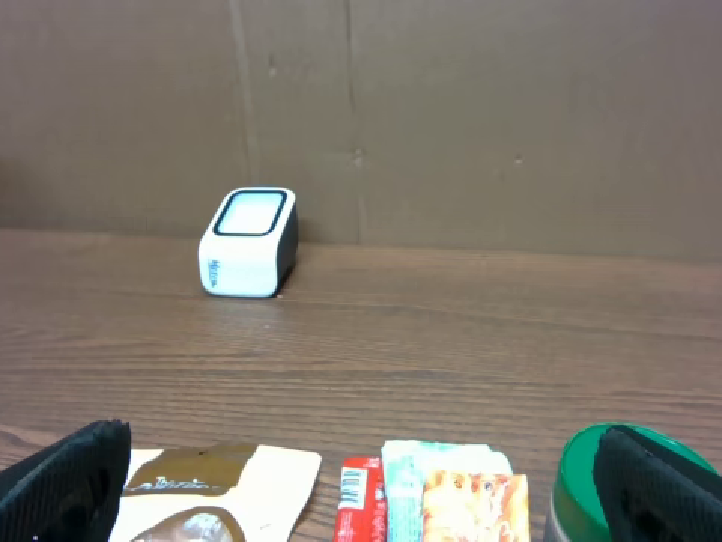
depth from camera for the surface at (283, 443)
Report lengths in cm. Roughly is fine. 34 centimeters
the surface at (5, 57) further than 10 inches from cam yes
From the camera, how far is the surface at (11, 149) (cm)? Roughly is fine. 74 centimeters
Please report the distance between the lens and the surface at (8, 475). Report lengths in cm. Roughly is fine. 7 centimeters
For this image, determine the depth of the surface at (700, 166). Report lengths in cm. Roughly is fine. 52 centimeters
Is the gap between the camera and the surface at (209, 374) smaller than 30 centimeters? no
